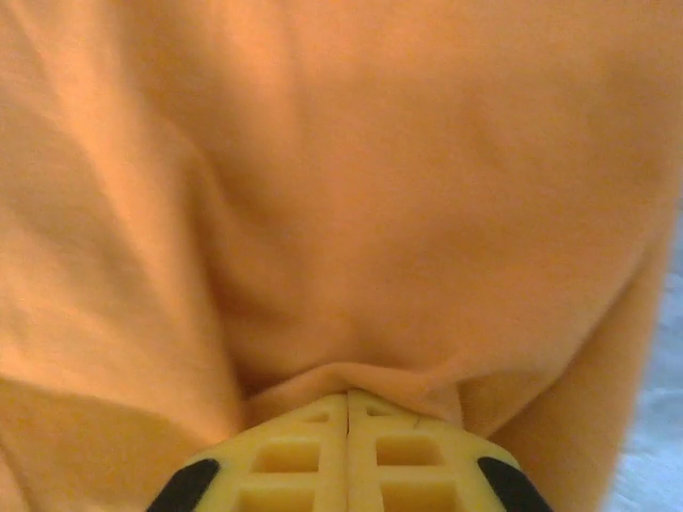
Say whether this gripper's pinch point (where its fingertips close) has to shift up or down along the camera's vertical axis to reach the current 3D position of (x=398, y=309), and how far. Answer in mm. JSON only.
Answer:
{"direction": "up", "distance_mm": 23}

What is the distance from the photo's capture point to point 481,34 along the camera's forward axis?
3.59 inches

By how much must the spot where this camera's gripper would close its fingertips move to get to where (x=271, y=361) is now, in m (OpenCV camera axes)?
(-0.018, -0.011, 0.005)

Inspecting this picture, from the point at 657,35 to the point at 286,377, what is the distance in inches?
4.29

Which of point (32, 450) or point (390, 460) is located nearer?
point (390, 460)

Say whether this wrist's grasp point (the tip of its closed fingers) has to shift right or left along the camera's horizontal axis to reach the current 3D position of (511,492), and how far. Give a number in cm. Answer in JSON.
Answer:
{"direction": "right", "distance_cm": 2.1}

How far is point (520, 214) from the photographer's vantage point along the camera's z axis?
0.093 m

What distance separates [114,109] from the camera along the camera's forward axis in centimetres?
10.1

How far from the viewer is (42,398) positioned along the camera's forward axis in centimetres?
10.8

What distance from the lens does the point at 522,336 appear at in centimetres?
9.1

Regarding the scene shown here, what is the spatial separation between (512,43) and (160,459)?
0.132 meters

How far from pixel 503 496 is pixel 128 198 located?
0.323ft

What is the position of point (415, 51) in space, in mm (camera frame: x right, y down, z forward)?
(16, -46, 93)

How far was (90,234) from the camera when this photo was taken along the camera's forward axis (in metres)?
0.106

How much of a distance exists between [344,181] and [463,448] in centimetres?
6.1

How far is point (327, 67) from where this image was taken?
0.313ft

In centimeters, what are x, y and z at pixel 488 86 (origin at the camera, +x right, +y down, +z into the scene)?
(3.2, -3.8, 9.2)

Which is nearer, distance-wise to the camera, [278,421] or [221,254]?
[278,421]

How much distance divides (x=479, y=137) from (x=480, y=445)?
63 millimetres

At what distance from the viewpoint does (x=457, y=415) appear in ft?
0.294

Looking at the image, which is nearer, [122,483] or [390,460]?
[390,460]

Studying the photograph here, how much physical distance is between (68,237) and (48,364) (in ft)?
0.108

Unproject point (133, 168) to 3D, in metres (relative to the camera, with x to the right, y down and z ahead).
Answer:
(-0.050, -0.021, 0.100)

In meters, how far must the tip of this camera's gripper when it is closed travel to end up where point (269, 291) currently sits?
0.033

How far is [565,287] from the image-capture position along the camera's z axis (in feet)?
0.301
